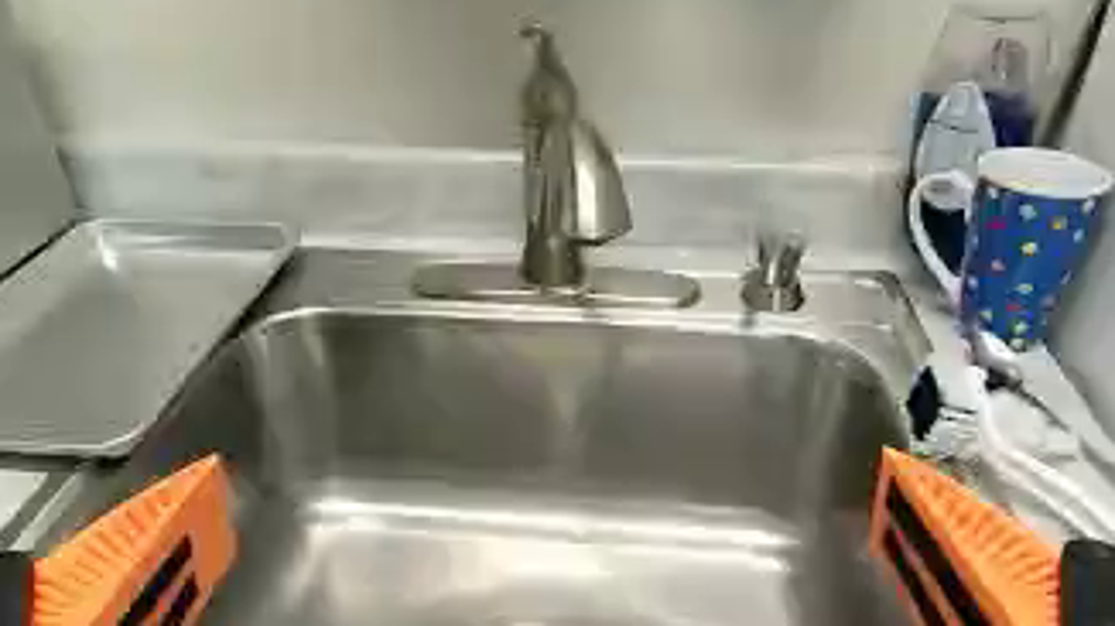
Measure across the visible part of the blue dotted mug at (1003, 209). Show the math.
Physical size: about 13.0 cm
Edge pixels: (958, 308), (1031, 149)
Size in pixels = sqrt((1031 - 958)^2 + (308 - 149)^2) = 175 px
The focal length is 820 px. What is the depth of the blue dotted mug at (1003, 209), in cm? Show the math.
Distance from the camera = focal length * physical size / size in pixels = 820 * 13.0 / 175 = 60.9 cm
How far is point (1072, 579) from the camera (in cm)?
12.8
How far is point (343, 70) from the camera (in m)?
0.771
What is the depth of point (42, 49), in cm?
79.1
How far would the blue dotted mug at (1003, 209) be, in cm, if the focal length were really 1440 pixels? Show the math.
Distance from the camera = focal length * physical size / size in pixels = 1440 * 13.0 / 175 = 107.0 cm
